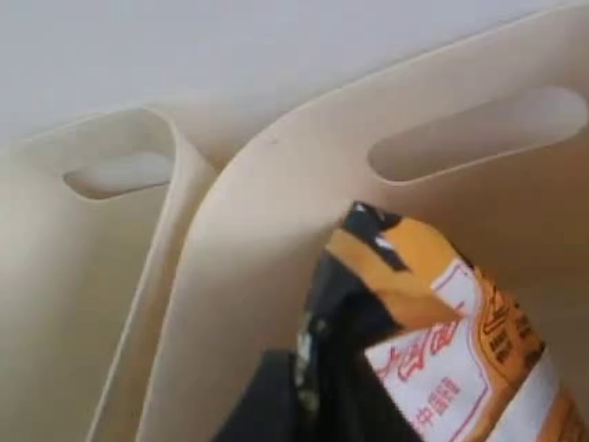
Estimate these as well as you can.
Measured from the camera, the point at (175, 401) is 0.203 m away.
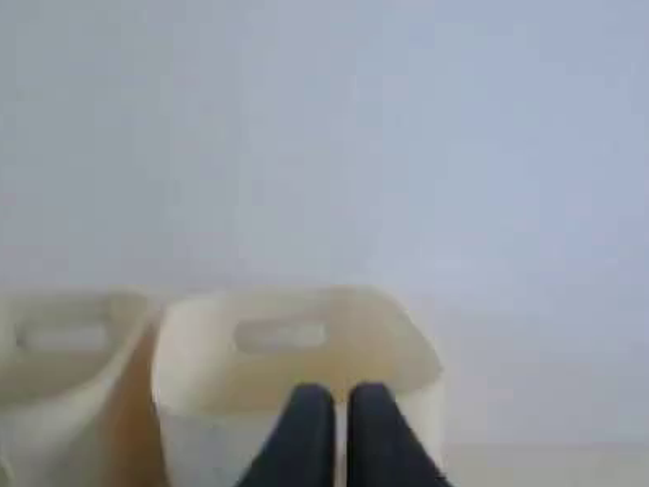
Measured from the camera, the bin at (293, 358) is 0.690 m away.
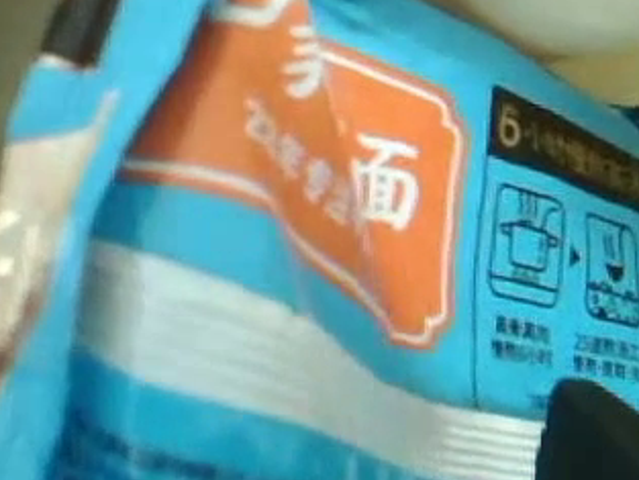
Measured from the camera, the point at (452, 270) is 0.141 m away.
